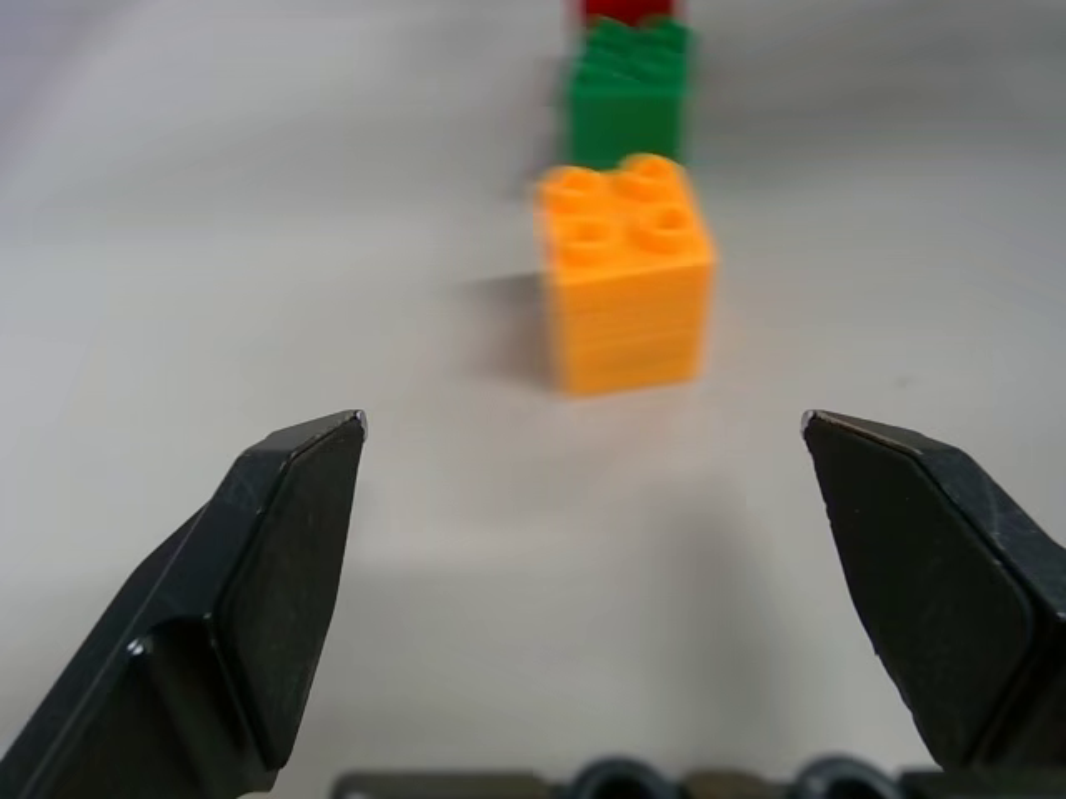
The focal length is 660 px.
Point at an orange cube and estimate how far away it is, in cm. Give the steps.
Location: (630, 245)
Opposite edges: (620, 166), (643, 385)
Apparent span = √((643 − 620)² + (385 − 166)²) = 220 px
Actual span ≈ 4.6 cm
Distance = focal length × actual span ÷ apparent span = 660 × 4.6 ÷ 220 = 13.8 cm
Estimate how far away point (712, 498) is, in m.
0.124
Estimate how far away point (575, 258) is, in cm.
12.5
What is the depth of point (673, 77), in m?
0.162
